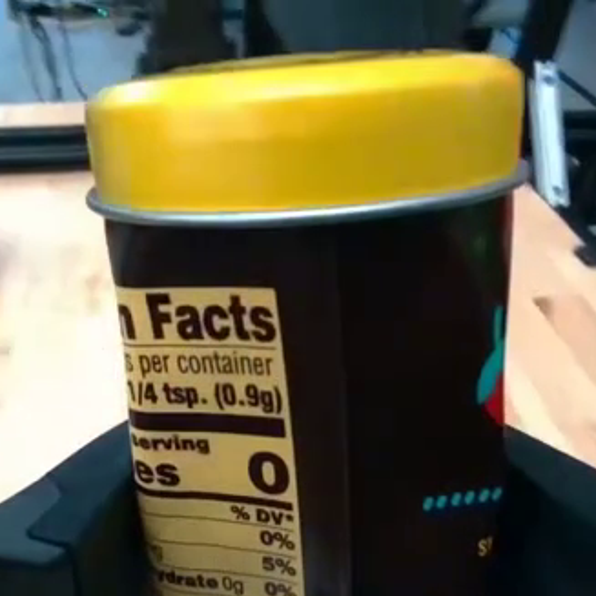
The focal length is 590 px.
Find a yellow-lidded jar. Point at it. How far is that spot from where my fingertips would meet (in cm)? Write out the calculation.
Where the fingertips would meet: at (307, 437), depth ≈ 11.0 cm
Yellow-lidded jar: at (314, 347), depth ≈ 6.3 cm
Ahead = object depth - fingertip depth = 6.3 - 11.0 = -4.7 cm
Right of the fingertips ≈ -0.4 cm
Down from the fingertips ≈ -1.8 cm
Straight-line distance = √(ahead² + right² + down²) = √((-4.7)² + (-0.4)² + (-1.8)²) = 5.0 cm
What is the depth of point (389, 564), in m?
0.072
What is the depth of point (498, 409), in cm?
6.9
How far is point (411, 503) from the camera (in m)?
0.069
